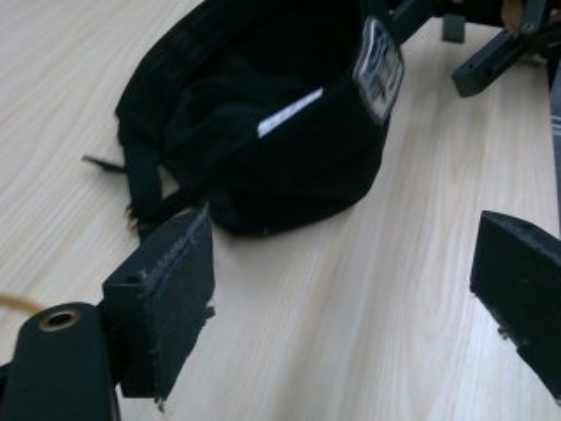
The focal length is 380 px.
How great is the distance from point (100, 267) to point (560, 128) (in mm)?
1457

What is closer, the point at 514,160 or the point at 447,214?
the point at 447,214

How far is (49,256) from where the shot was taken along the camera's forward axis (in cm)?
23.7

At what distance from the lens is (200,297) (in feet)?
0.30

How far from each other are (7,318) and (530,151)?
0.35 meters

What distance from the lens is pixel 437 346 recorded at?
7.51 inches

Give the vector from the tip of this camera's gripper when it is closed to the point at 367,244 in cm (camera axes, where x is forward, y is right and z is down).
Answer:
(11.5, 3.4, 1.3)

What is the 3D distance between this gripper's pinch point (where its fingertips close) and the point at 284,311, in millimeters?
107

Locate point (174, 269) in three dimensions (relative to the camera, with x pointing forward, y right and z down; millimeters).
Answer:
(77, -21, 12)

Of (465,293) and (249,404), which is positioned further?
(465,293)

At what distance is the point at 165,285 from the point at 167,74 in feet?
0.83

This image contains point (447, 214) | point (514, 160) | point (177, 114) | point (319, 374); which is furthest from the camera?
point (177, 114)

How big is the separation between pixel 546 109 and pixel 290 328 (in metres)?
0.27

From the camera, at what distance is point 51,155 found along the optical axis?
0.29 m

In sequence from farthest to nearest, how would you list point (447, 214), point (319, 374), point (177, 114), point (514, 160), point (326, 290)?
1. point (177, 114)
2. point (514, 160)
3. point (447, 214)
4. point (326, 290)
5. point (319, 374)

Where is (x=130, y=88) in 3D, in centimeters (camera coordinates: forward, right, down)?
(27.7, -10.5, -8.6)

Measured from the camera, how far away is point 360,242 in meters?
0.23

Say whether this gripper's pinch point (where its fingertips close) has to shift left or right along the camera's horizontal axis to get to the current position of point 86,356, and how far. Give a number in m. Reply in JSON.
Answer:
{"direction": "left", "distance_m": 0.047}

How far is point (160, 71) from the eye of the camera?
0.943 ft

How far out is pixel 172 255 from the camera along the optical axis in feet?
0.26

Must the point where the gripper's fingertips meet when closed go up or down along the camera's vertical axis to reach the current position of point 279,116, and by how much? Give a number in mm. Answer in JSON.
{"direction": "up", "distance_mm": 47}

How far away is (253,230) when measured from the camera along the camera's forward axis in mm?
225

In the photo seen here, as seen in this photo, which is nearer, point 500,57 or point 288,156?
point 288,156

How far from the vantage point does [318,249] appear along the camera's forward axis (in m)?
0.23

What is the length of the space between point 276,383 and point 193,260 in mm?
125

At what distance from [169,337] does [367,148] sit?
13.5 cm

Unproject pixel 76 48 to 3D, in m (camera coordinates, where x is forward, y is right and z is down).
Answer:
(0.365, -0.187, -0.150)
